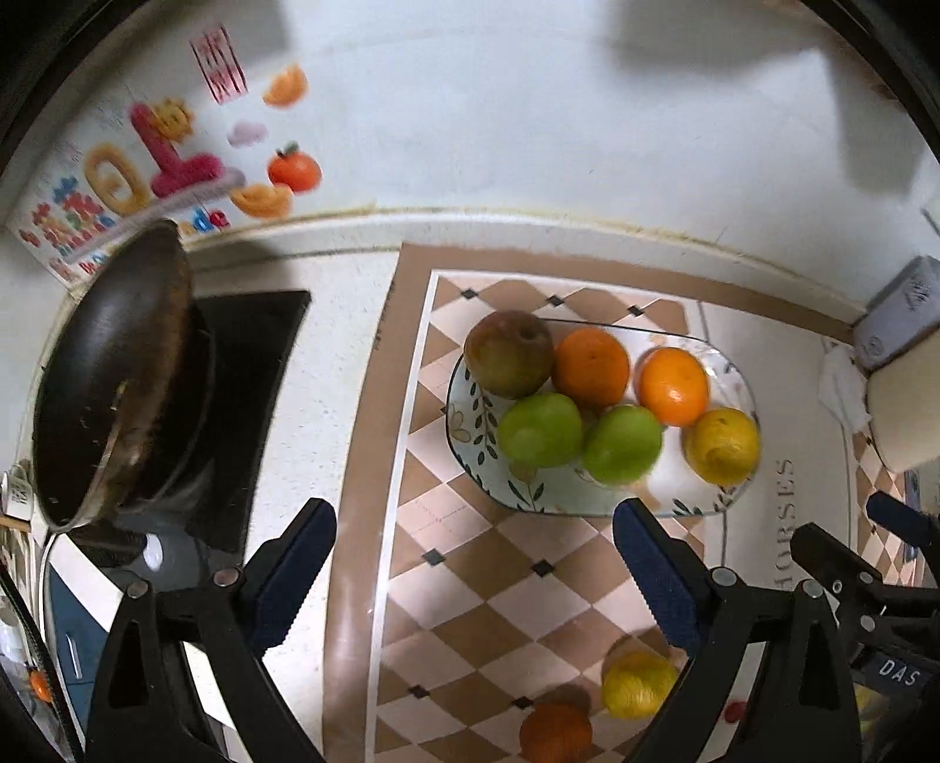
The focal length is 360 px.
Q1. If the green fruit located at (540, 433) had to go to where the orange fruit located at (592, 364) is, what would the move be in the camera's left/right, up/down and forward/back directions?
A. 4.2 cm left, then 4.7 cm up, then 1.7 cm forward B. 4.2 cm left, then 4.7 cm down, then 1.7 cm forward C. 4.2 cm right, then 4.7 cm up, then 1.7 cm forward D. 4.2 cm right, then 4.7 cm down, then 1.7 cm forward
A1. C.

Q2. Using the patterned oval plate located at (674, 491) as the anchor, which vertical direction in the image is the smaller yellow citrus located at (641, 679)? Select up or down.
A. up B. down
A2. B.

Q3. Quick one: the green fruit located at (540, 433) narrower than 3.3 cm?
A. Yes B. No
A3. B.

Q4. In camera depth, does carrying the smaller yellow citrus located at (641, 679) to the patterned oval plate located at (674, 491) take it farther from the lens or closer to the lens?
A. farther B. closer
A4. A.

Q5. Considering only horizontal position, should the smaller yellow citrus located at (641, 679) be moved right or left to be centred in the frame?
A. left B. right
A5. A.

